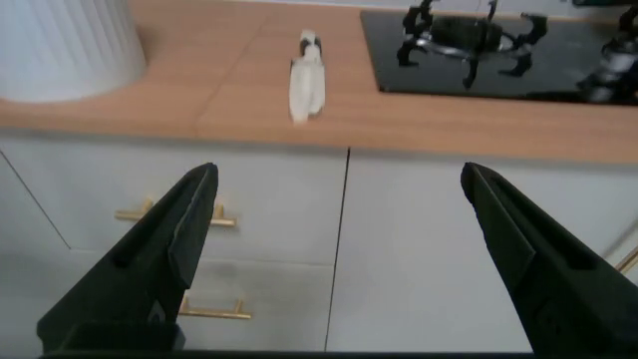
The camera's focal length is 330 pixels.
- measured distance the knife at pixel (x=307, y=75) to the surface at (x=358, y=276) (inches): 14.3
- the surface at (x=358, y=276) depth estimate (inches): 22.9
- distance from camera to the knife at pixel (x=307, y=75) (inches): 16.0
- the surface at (x=607, y=206) observed depth (inches): 17.6
- farther item, the surface at (x=463, y=299) vs the surface at (x=613, y=66): surface at (x=463, y=299)
- viewer distance to the surface at (x=446, y=283) (inches): 23.8
